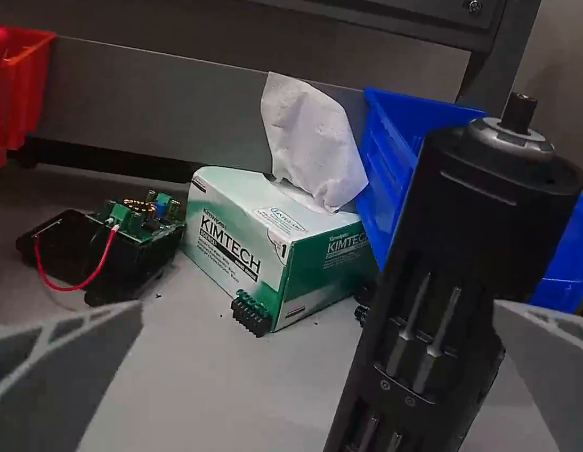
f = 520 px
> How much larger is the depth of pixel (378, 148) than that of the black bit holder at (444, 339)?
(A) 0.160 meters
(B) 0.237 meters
(A) 0.160 meters
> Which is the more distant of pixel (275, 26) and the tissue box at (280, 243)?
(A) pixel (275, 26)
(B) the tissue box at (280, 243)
(A) pixel (275, 26)
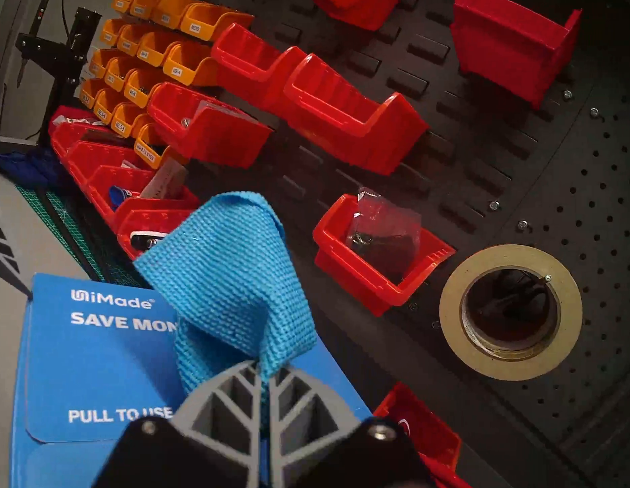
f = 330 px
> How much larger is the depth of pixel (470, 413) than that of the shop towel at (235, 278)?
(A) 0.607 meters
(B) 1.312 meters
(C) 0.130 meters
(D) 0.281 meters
(D) 0.281 meters
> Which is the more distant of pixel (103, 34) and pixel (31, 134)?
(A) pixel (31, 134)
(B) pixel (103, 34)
(A) pixel (31, 134)
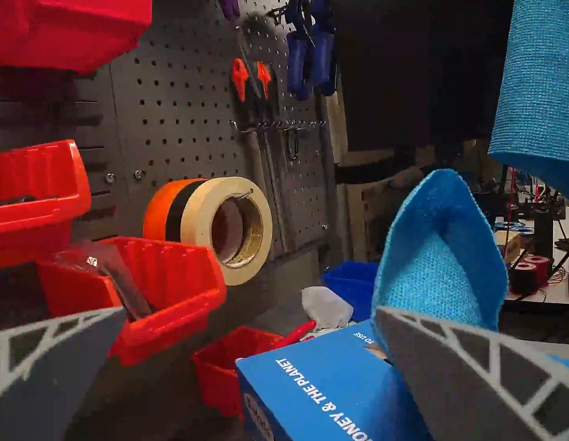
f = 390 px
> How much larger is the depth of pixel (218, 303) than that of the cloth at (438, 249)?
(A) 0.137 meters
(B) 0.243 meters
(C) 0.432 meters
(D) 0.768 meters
(A) 0.137 meters
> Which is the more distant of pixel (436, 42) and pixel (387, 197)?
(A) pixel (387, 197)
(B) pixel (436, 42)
(A) pixel (387, 197)
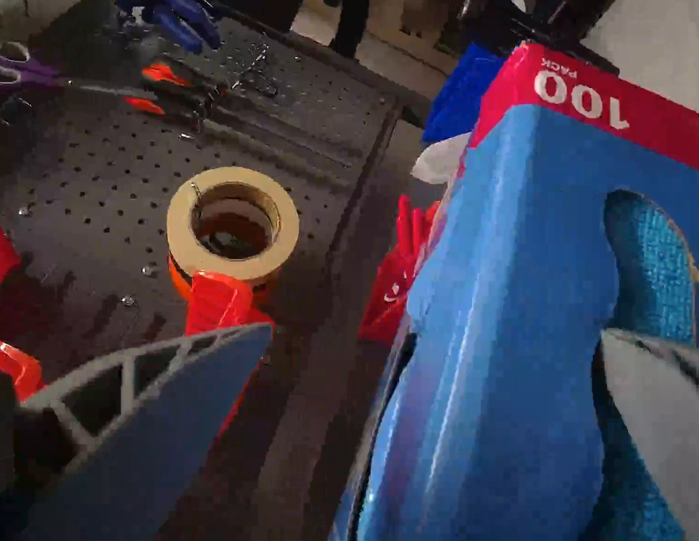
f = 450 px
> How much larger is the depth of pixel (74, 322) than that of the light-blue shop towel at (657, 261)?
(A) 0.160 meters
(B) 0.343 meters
(B) 0.343 meters
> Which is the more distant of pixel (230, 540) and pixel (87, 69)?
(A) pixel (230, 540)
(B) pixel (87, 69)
(B) pixel (87, 69)
